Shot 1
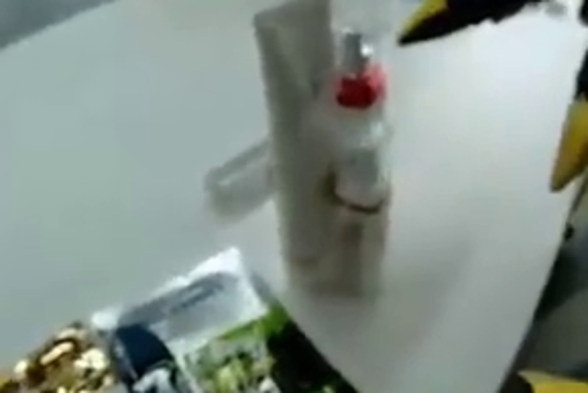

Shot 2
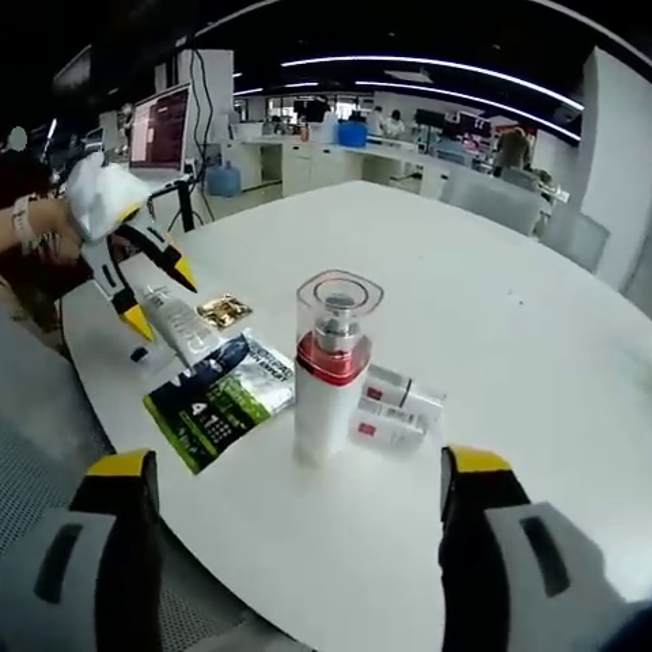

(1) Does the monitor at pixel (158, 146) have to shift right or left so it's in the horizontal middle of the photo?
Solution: Right
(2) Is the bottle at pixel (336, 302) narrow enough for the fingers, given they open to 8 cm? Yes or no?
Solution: Yes
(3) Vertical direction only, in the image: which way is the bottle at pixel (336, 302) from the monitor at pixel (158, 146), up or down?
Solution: Down
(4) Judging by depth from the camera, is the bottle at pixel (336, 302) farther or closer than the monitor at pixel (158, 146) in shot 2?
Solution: Closer
